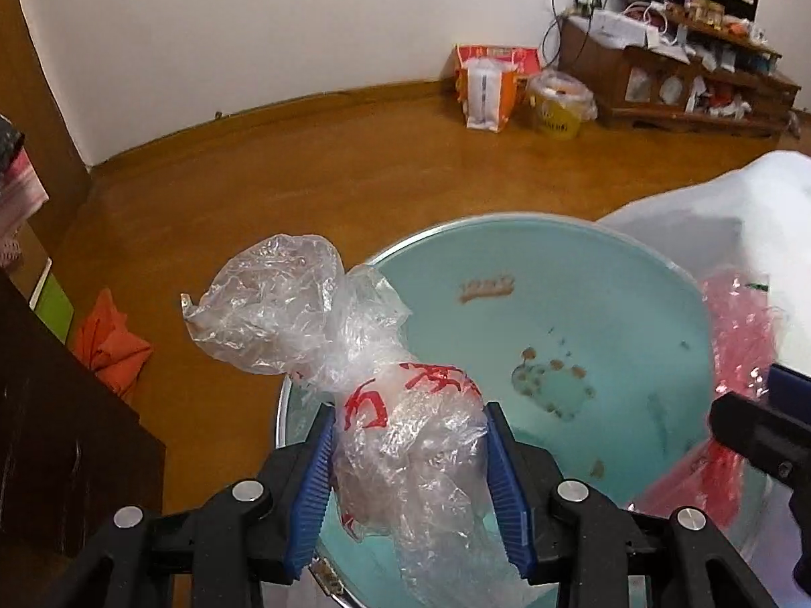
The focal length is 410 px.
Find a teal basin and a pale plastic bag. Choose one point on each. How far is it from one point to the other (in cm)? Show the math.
Teal basin: pixel (573, 326), depth ≈ 26.5 cm
Pale plastic bag: pixel (282, 308), depth ≈ 11.4 cm
Offset across the image ≈ 14.8 cm
Depth offset = 26.5 − 11.4 = 15.1 cm
Distance = √(offset across the image² + depth offset²) = √(14.8² + 15.1²) = 21.1 cm
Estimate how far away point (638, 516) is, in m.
0.07
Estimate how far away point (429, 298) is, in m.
0.24
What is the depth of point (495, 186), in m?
1.26
